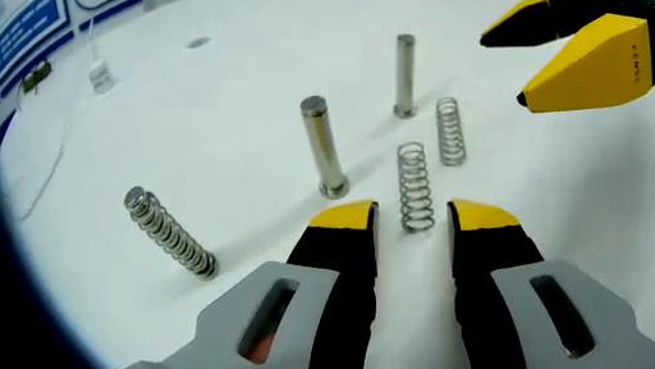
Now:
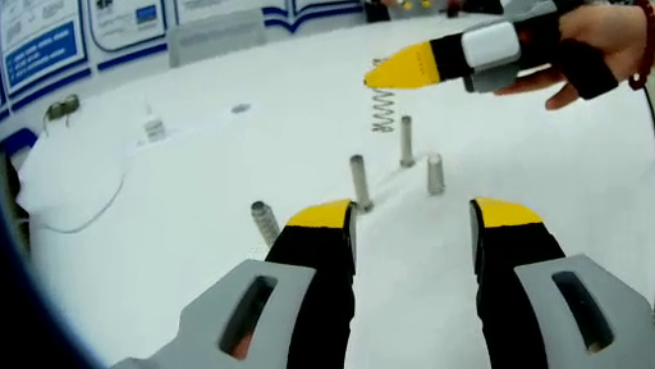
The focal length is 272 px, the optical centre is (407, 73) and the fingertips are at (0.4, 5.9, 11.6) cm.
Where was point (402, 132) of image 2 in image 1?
[399, 63]
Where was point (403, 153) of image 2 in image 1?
[399, 95]
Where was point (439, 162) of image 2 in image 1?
[454, 110]
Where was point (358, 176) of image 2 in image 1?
[320, 131]
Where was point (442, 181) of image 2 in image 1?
[461, 141]
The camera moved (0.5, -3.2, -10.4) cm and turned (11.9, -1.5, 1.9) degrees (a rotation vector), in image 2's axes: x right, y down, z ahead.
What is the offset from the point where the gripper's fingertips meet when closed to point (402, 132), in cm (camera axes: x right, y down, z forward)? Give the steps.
Match in image 1: (399, 63)
Lens distortion: too large to triangulate
Depth by eye ≈ 27.5 cm
Right of the camera = (x - centre x) · depth / focal length = (402 - 407) · 27.5 / 272 = -0.5 cm
Down from the camera = (y - centre y) · depth / focal length = (132 - 73) · 27.5 / 272 = 6.0 cm
Offset = (right, down, depth) - fingertips = (-0.5, 6.0, 27.5) - (0.4, 5.9, 11.6) = (-0.9, 0.1, 15.9) cm
Between the fingers? no
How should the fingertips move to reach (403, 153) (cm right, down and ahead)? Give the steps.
Match in image 1: (399, 95)
Lens distortion: small
Without the rotation = (399, 95) rotated by (-11.9, 1.5, -1.9) degrees = (408, 154)
Disparity in x = 408 - 403 = 5 px, too small to triangulate
Depth by eye ≈ 28.3 cm
Right of the camera ≈ -0.4 cm
Down from the camera ≈ 8.6 cm
Offset = (right, down, depth) - fingertips = (-0.4, 8.6, 28.3) - (0.4, 5.9, 11.6) = (-0.8, 2.7, 16.7) cm
Between the fingers? no
